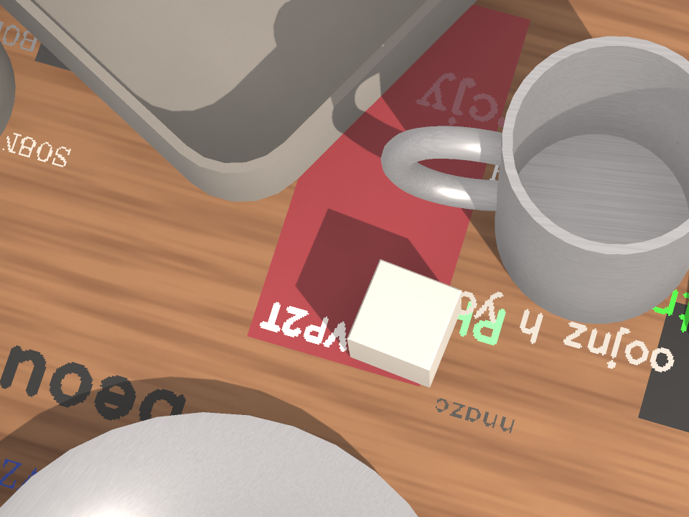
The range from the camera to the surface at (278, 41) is twenty-nine inches.
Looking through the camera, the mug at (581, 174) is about twenty-eight inches away.
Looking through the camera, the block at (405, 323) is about twenty-seven inches away.
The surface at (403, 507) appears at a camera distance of twenty-six inches.
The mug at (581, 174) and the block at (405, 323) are three inches apart.
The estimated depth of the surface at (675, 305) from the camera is twenty-eight inches.
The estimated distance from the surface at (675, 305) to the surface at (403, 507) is four inches.
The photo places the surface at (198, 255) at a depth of twenty-eight inches.
